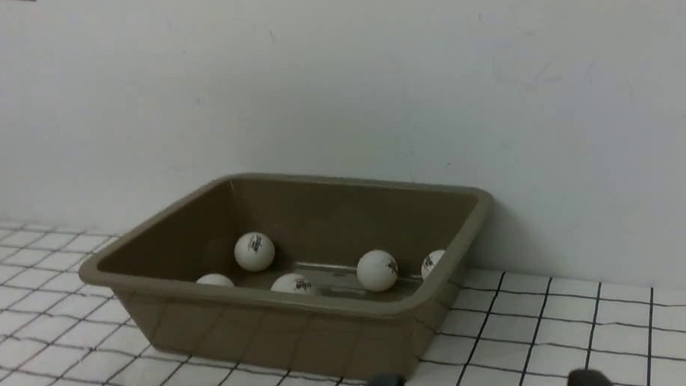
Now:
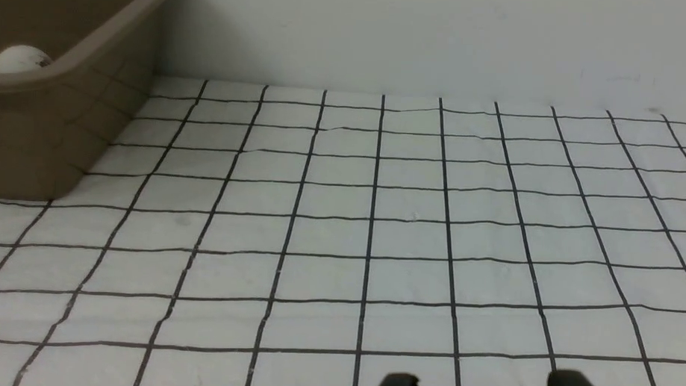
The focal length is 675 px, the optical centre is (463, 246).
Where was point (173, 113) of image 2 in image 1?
[480, 304]
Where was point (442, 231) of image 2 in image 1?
out of view
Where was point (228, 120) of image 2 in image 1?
[521, 312]
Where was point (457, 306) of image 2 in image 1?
out of view
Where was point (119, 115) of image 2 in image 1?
[443, 310]
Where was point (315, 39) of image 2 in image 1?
[594, 242]
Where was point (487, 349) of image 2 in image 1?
out of view
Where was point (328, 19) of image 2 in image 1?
[607, 226]
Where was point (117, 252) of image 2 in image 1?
out of view
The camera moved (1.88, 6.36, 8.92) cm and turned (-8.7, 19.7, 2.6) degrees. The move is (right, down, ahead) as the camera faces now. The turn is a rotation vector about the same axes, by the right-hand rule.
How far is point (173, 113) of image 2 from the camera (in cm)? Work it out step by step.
In image 1: (480, 304)
Lens distortion: small
With the camera's turn undone = (480, 304) rotated by (8.7, -19.7, -2.6) degrees = (240, 205)
Parallax in y = 205 - 113 = 92 px
Pixels from centre = 205 - 246 = -41 px
Depth = (focal length · move down - pixels from centre · move ahead) / parallax = (675 · 6.36 - (-41) · 8.92) / 92 = (4293 - (-365.72)) / 92 = 4658.72 / 92 = 50.6 cm
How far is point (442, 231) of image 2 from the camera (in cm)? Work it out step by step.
In image 1: out of view, so can't triangulate
Depth by eye ≈ 41.8 cm
